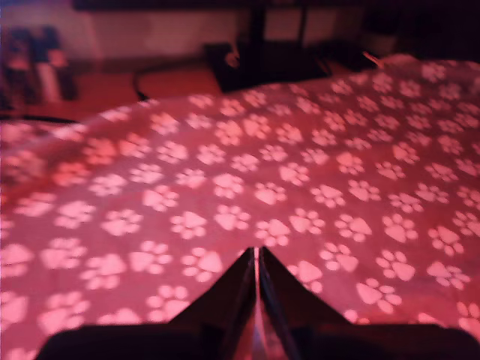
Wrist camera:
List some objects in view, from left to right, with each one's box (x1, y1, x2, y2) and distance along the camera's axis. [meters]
- black cable: [0, 115, 79, 124], 0.437 m
- paw print blanket: [1, 61, 480, 359], 0.370 m
- black cable: [132, 58, 199, 101], 0.499 m
- black monitor stand: [205, 7, 326, 92], 0.570 m

